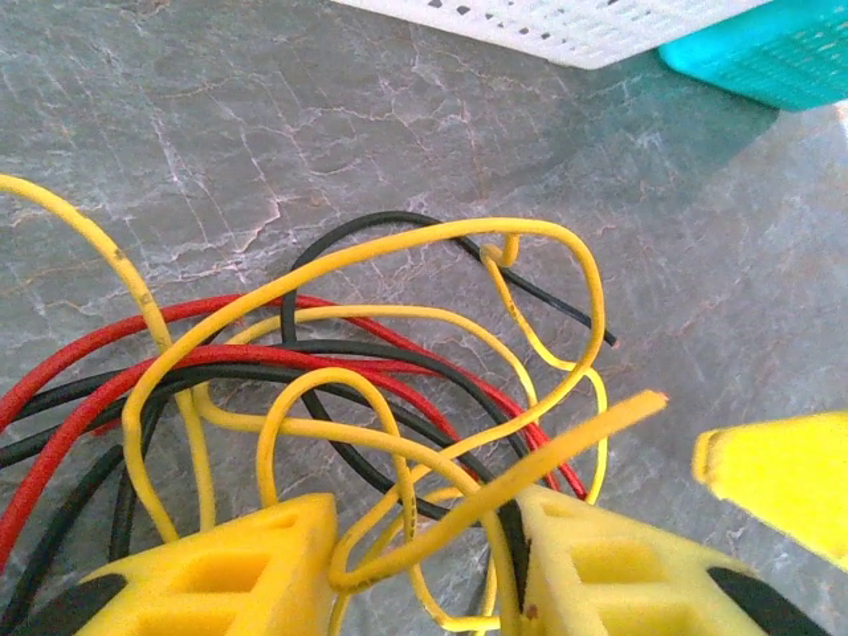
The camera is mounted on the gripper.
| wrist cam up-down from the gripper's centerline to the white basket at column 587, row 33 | 8 centimeters up |
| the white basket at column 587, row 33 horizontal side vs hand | right |
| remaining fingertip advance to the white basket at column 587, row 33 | 16 centimeters |
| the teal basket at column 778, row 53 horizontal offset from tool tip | 19 centimeters right |
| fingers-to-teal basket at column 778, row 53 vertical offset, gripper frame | 8 centimeters up |
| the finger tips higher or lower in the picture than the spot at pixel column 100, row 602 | higher |
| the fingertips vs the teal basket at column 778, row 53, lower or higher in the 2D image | lower |
